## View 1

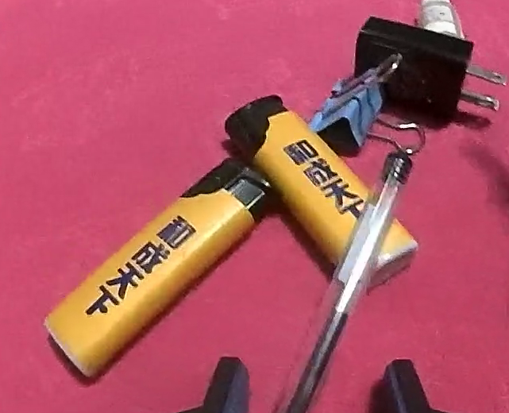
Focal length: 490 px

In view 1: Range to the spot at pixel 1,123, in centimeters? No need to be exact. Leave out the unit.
21
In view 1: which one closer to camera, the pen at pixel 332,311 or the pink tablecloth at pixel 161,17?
pen
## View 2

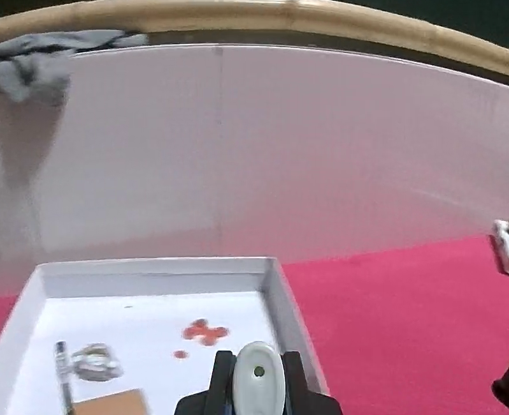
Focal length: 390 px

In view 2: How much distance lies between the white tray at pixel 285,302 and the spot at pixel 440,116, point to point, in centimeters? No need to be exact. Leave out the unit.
31
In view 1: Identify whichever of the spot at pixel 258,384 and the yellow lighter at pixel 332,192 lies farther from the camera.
yellow lighter at pixel 332,192
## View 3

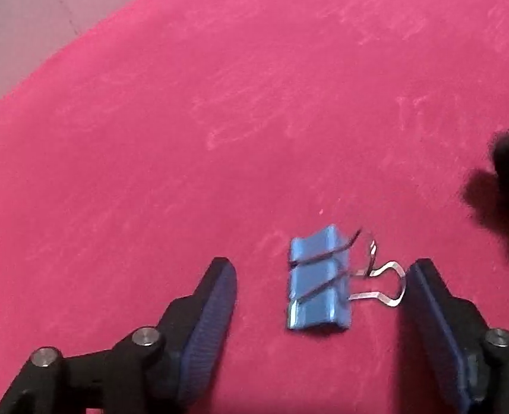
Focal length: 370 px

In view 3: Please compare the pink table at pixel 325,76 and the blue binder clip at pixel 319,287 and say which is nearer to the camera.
blue binder clip
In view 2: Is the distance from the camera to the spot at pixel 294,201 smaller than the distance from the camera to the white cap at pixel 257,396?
no
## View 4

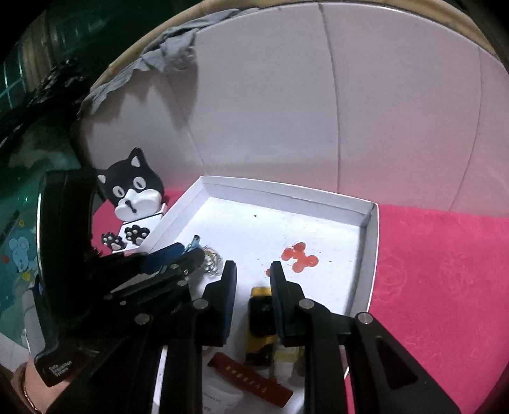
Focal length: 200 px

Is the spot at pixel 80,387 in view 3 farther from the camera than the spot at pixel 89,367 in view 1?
no
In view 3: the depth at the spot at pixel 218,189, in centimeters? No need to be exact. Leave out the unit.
16
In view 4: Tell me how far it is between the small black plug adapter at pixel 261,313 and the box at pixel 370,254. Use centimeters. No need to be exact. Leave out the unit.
12
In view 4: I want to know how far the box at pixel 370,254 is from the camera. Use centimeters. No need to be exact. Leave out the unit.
16
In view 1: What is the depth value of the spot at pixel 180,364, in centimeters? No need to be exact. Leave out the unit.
13
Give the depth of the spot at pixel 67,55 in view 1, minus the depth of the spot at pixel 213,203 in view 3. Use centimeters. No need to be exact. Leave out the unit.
8
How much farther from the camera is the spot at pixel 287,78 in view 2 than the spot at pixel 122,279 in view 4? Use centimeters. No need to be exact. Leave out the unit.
25
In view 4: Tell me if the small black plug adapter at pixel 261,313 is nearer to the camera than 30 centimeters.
yes
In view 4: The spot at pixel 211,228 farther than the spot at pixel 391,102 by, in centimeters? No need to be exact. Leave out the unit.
13
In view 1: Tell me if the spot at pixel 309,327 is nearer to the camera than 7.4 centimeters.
no
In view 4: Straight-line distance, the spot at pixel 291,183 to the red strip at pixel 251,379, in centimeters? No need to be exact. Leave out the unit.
24
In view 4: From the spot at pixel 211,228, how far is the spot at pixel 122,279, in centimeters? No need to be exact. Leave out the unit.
15
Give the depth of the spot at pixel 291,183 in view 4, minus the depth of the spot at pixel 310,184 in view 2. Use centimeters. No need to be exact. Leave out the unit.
-17
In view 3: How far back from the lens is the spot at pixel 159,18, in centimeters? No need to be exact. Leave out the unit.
25
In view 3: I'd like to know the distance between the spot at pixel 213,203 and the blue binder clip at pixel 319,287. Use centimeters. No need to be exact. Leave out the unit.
6
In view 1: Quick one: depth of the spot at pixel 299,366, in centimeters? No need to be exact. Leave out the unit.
12
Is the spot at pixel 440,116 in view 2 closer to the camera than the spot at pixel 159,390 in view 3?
no
